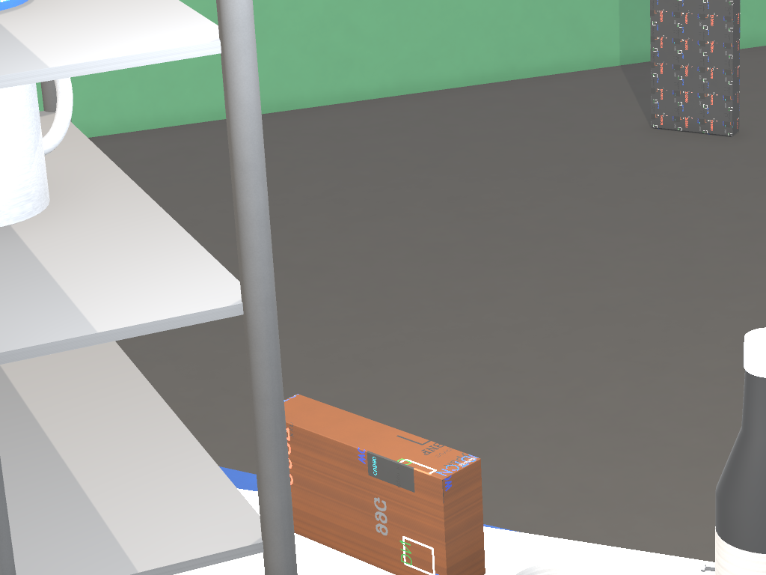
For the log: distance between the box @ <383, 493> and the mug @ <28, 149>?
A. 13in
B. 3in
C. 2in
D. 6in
A.
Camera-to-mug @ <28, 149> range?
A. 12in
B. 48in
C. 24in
B.
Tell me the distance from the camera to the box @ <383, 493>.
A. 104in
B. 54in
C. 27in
B.
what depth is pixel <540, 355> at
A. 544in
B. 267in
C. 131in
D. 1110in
C.
